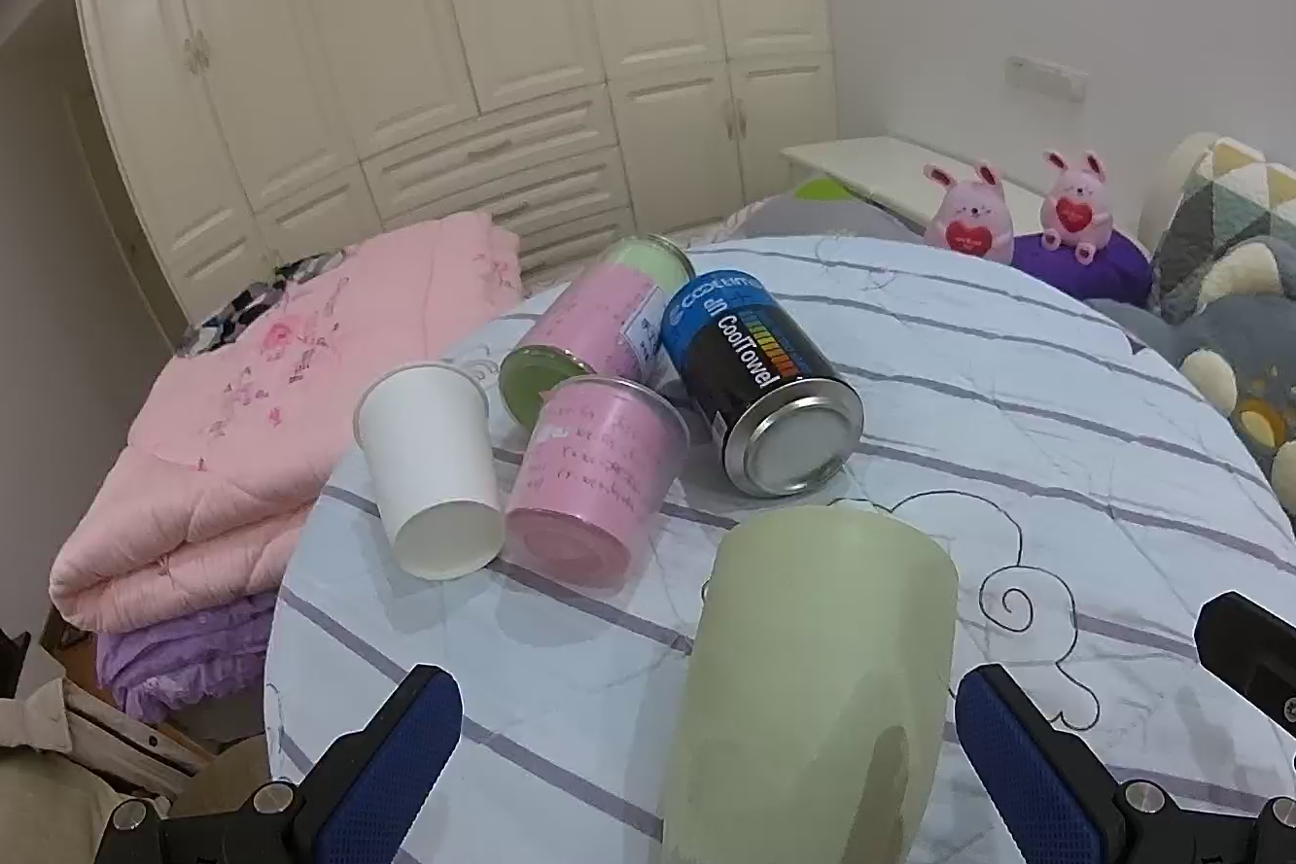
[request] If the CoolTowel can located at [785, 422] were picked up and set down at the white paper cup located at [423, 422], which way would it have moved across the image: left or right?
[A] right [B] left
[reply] [B] left
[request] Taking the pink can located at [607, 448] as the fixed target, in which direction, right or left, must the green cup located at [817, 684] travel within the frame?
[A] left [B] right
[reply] [A] left
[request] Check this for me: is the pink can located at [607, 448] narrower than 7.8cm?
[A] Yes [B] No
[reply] [A] Yes
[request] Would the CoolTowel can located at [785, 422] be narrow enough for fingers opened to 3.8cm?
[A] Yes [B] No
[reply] [B] No
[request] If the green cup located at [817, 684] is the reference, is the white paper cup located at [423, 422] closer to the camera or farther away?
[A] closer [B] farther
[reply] [B] farther
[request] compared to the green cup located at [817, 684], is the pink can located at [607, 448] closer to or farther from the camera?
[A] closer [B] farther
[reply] [B] farther
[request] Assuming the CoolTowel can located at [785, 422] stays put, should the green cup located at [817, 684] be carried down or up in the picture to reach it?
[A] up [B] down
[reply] [A] up
